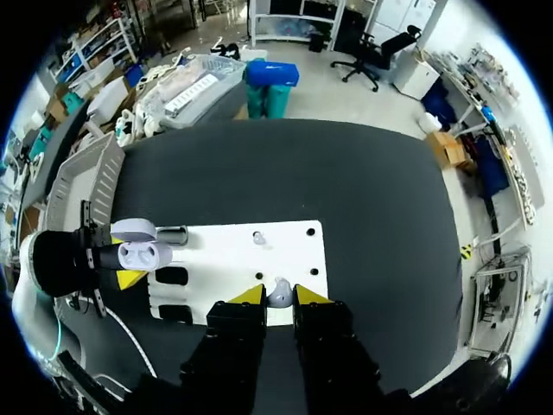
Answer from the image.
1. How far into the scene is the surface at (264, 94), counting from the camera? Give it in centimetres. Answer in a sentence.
The depth is 110.5 cm.
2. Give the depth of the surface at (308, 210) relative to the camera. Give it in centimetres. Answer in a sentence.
It's 29.7 cm away.
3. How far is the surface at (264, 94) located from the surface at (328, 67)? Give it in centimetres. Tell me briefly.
Approximately 134.7 cm.
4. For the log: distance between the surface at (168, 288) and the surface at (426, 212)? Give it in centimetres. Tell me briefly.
About 52.8 cm apart.
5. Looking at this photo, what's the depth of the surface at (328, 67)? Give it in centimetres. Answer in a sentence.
It's roughly 165.3 cm from the lens.
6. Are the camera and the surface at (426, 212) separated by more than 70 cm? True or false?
false
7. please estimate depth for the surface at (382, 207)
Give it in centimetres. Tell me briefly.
Somewhere near 30.6 cm.
